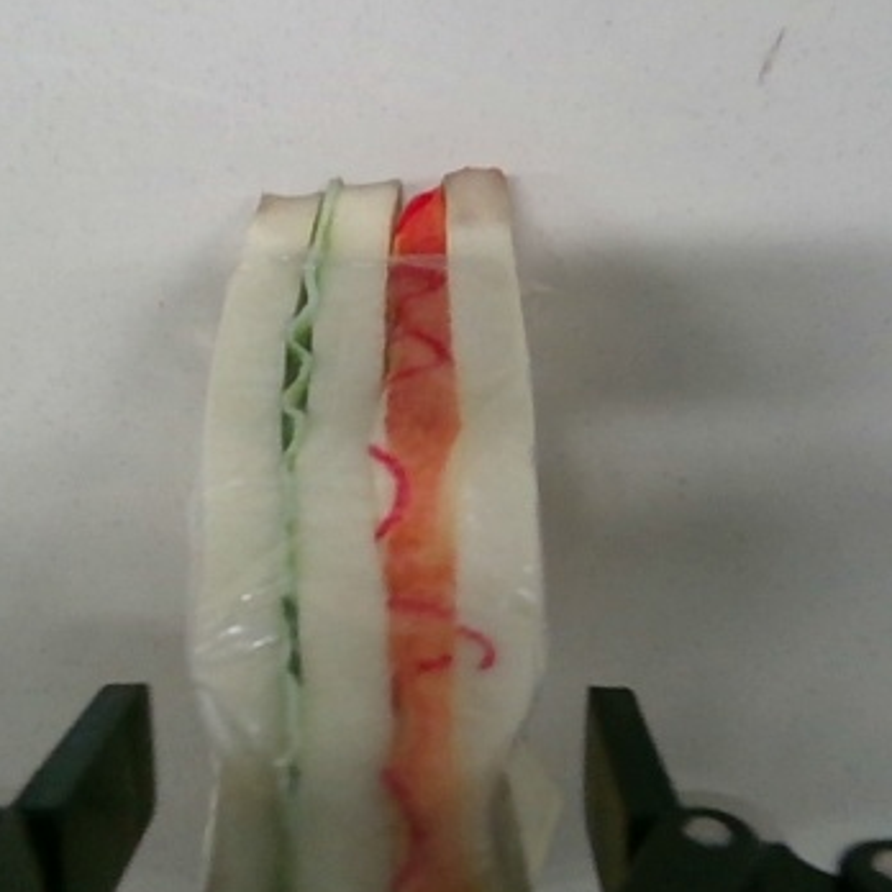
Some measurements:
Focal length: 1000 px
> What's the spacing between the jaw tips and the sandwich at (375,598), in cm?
I estimate 5.1 centimeters.
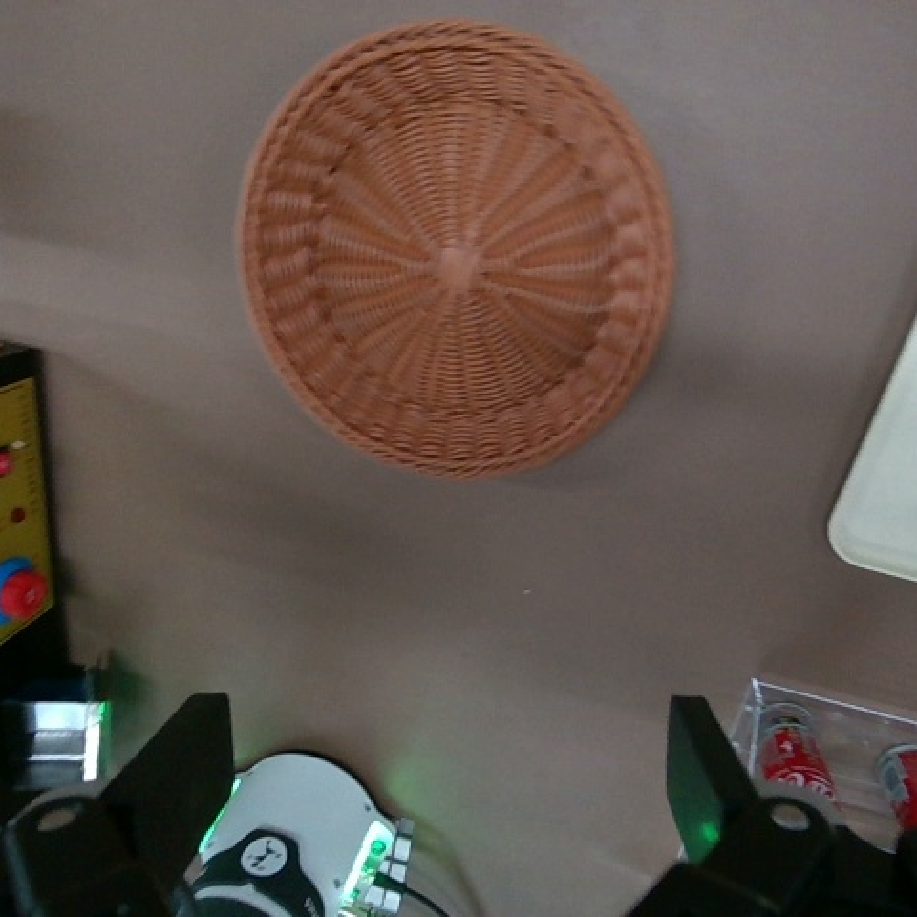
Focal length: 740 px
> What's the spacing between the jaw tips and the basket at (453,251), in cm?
I estimate 41.9 centimeters.
